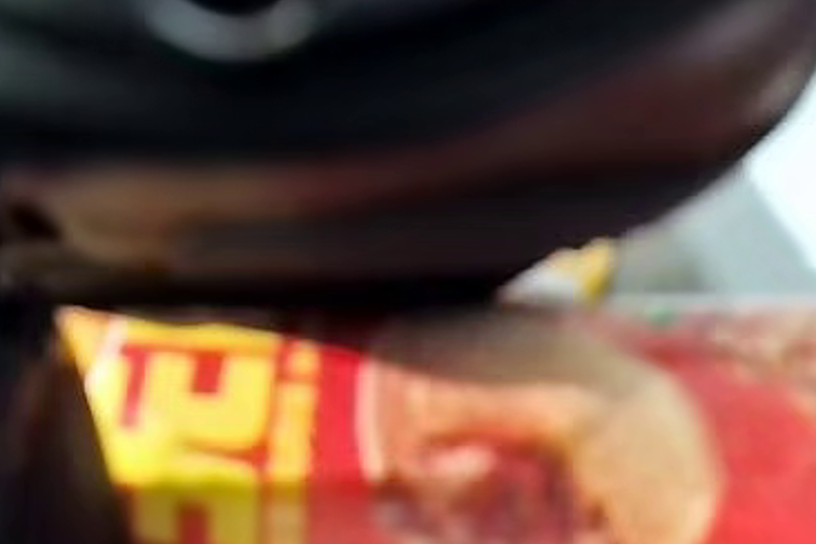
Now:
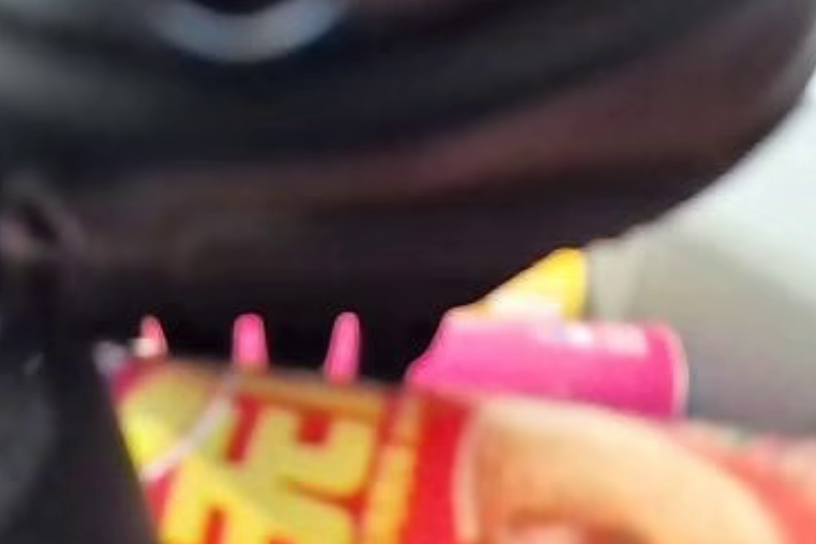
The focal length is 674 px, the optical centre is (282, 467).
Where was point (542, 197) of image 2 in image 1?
on the gripper
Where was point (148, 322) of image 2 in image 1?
moved
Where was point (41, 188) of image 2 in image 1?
on the gripper
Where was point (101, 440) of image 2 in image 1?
on the gripper
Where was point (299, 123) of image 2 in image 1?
on the gripper
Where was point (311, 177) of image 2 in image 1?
on the gripper
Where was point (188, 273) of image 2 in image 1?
on the gripper
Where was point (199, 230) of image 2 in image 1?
on the gripper
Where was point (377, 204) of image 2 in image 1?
on the gripper
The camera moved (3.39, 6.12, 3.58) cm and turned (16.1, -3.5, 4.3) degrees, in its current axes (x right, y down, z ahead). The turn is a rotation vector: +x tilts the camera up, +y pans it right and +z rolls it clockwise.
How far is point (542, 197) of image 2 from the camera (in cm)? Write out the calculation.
Same point in image 1: it moves with the camera, so can't triangulate
Estimated depth ≈ 5.7 cm
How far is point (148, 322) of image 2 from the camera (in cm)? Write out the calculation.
Same point in image 1: it moved, so can't triangulate
Estimated depth ≈ 6.4 cm
